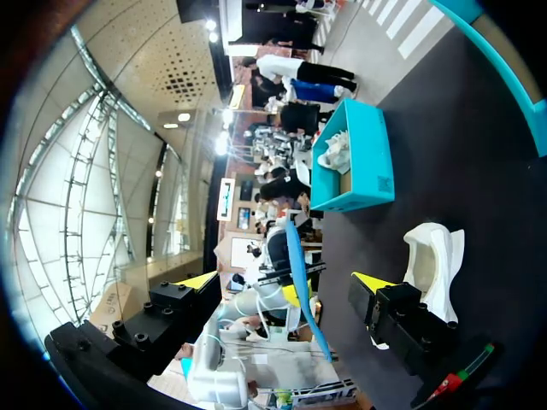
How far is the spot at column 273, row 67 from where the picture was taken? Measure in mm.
1831
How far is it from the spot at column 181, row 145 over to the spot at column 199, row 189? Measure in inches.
74.9
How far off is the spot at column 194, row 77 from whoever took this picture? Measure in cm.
427.0
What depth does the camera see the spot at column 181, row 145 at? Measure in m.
5.707
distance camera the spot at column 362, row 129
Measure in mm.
429
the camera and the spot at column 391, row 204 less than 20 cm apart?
nope
